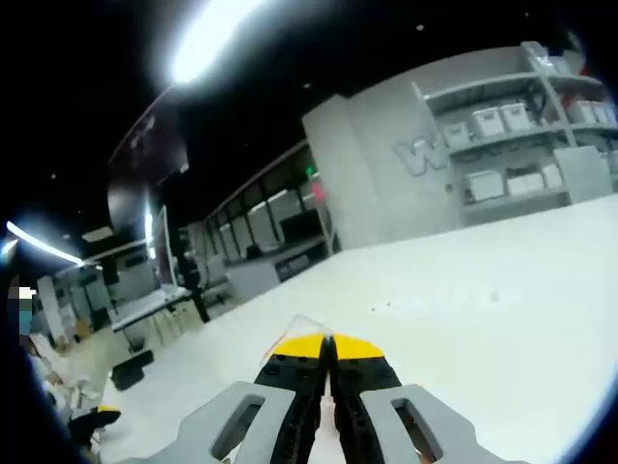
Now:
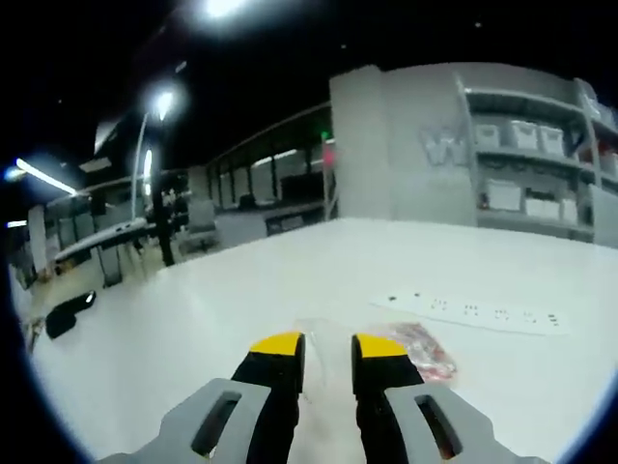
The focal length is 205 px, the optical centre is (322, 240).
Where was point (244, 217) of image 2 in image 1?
[254, 266]
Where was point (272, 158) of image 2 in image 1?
[266, 201]
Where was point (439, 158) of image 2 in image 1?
[419, 167]
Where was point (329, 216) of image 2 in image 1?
[332, 249]
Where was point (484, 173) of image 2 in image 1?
[463, 169]
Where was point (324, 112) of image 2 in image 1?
[305, 150]
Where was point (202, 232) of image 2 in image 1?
[215, 287]
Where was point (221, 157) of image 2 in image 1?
[217, 210]
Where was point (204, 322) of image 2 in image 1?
[256, 349]
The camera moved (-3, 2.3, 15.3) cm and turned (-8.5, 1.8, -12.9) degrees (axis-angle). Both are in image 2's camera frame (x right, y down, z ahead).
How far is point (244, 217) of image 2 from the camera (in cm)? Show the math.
Match in image 1: (254, 266)
Lens distortion: small
Without the rotation = (254, 266) rotated by (8.5, -1.8, 12.9) degrees = (246, 219)
Shift in x = 246 - 244 = 2 px, too small to triangulate
Depth ≈ 211.5 cm
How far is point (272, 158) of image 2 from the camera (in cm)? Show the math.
Match in image 1: (266, 201)
Lens distortion: too large to triangulate
Depth ≈ 386.1 cm
